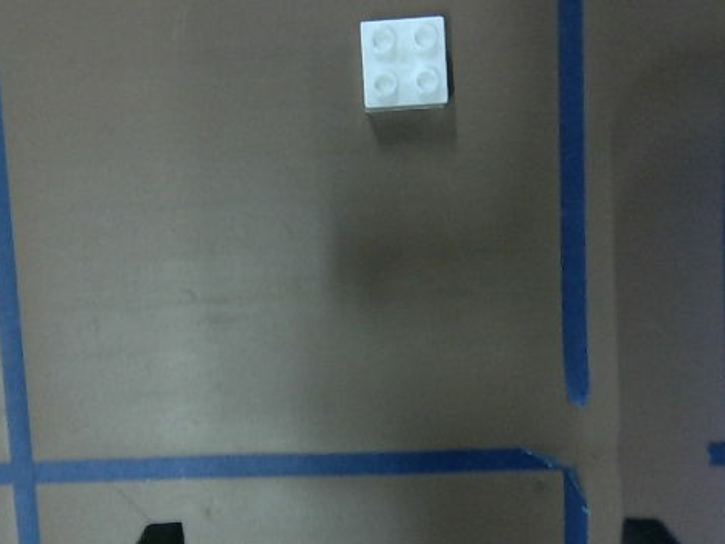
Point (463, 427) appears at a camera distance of 308 mm.
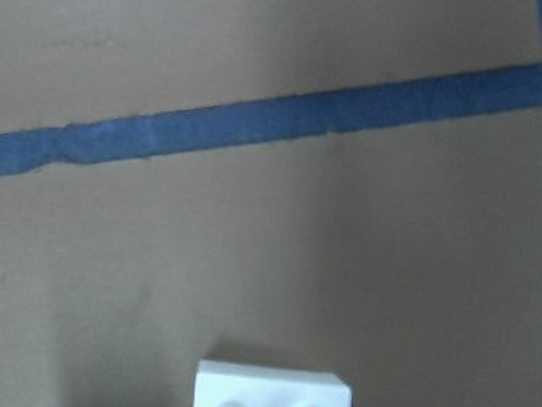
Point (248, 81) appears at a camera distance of 168 mm.
